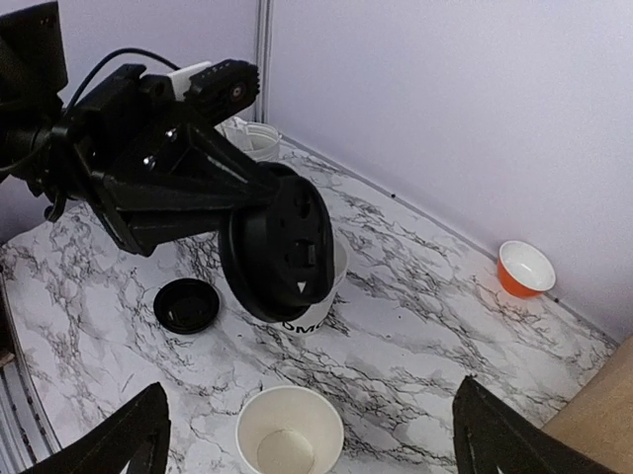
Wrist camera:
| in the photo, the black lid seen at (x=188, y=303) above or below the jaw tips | Above. |
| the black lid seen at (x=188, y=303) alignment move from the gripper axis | 6.6 inches to the left / 7.8 inches down. |
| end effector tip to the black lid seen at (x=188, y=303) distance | 15.7 inches. |
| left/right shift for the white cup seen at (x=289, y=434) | 0.8 inches to the left. |
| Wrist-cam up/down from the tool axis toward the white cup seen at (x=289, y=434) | Down. |
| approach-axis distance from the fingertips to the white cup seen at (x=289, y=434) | 5.6 inches. |
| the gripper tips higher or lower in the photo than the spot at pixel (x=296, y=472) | Higher. |
